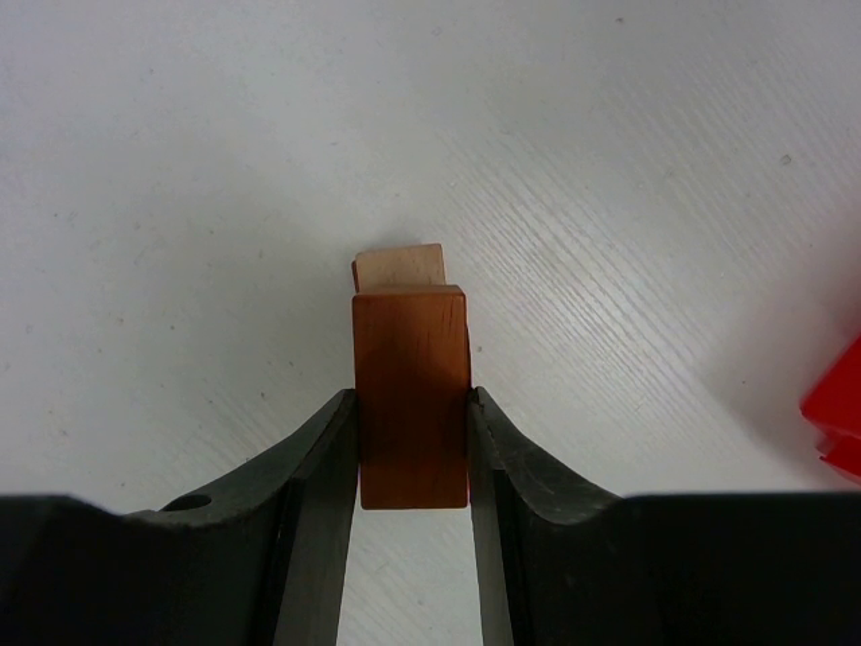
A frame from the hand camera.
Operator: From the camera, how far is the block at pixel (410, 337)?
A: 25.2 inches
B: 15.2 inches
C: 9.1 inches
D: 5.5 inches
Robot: D
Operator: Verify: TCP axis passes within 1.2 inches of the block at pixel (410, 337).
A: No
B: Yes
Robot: B
